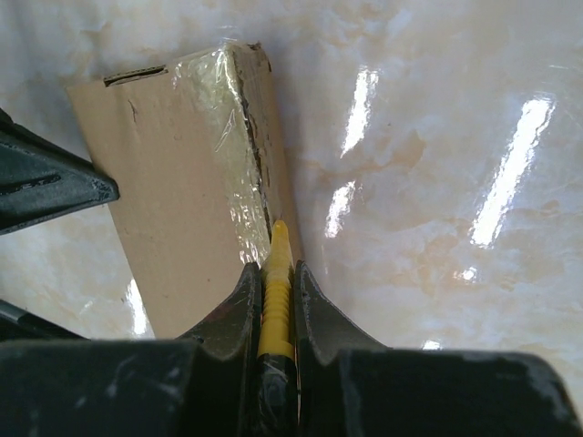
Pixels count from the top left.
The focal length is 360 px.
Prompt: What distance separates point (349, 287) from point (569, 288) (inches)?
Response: 5.0 inches

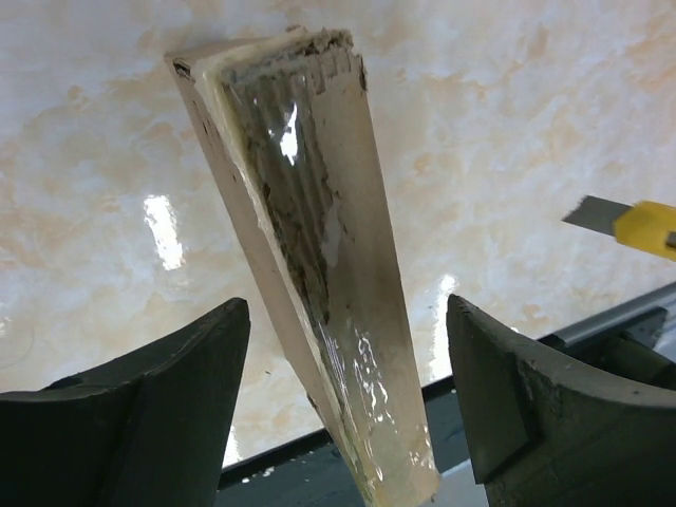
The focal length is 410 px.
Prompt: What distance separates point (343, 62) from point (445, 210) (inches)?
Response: 8.7 inches

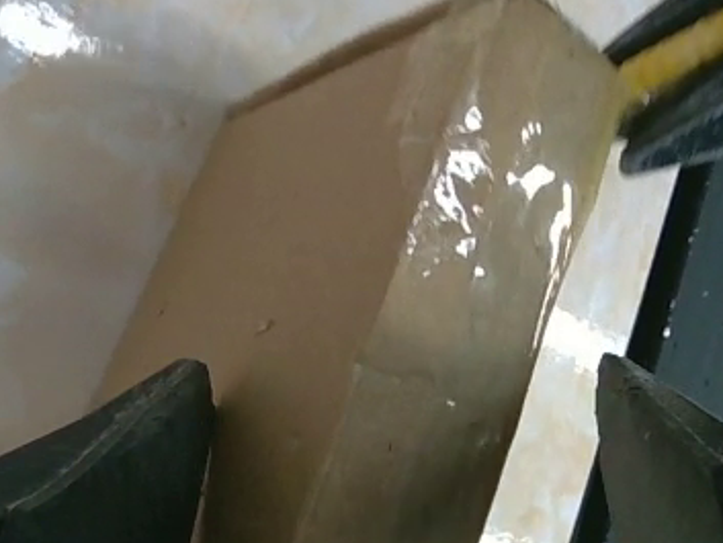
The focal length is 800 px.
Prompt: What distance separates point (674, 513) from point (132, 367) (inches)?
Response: 5.8 inches

